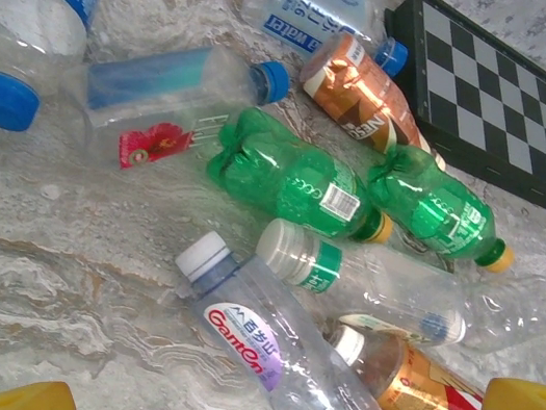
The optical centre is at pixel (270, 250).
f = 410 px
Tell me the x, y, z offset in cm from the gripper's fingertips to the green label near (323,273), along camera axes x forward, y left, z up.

[18.4, -3.5, 2.0]

